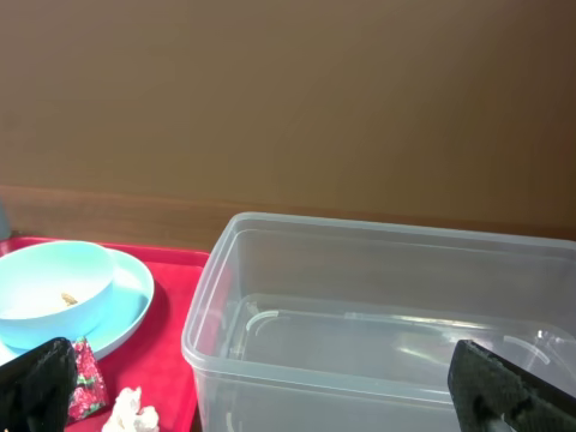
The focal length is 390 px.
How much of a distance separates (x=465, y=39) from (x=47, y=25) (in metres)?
0.569

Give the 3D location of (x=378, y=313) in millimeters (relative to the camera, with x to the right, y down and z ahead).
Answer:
(88, 96, 388)

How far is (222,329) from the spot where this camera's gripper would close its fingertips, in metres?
0.219

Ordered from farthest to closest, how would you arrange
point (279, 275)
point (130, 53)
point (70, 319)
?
1. point (130, 53)
2. point (279, 275)
3. point (70, 319)

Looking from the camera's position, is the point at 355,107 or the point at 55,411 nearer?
the point at 55,411

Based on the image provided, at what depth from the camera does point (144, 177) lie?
619 millimetres

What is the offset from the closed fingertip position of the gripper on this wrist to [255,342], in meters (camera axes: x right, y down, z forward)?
(-0.024, 0.079, 0.254)

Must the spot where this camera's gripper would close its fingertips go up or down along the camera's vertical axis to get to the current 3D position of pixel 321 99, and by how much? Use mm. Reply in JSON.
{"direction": "up", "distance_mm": 201}

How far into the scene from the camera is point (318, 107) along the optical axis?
562 mm

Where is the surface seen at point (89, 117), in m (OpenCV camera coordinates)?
(-0.306, -0.153, 0.578)

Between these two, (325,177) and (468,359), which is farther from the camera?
(325,177)

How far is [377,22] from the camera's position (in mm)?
512

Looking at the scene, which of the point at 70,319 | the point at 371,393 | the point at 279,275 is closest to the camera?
the point at 371,393

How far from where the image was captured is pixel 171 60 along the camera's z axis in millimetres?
539

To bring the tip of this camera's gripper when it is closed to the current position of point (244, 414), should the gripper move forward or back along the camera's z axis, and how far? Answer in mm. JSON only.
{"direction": "forward", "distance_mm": 133}

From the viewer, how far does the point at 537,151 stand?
0.578m

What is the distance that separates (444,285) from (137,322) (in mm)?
278

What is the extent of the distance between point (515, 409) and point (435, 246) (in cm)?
29.0

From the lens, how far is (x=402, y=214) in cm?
62.9

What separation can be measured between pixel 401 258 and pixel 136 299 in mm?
253

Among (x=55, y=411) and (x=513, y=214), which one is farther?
(x=513, y=214)

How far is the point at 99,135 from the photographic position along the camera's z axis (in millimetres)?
590

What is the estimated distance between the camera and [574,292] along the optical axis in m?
0.350

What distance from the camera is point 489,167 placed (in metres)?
0.591

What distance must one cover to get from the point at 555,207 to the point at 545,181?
0.048 meters

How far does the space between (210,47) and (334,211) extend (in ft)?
0.990

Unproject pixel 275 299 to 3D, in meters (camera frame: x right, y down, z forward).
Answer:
(-0.013, 0.083, 0.387)
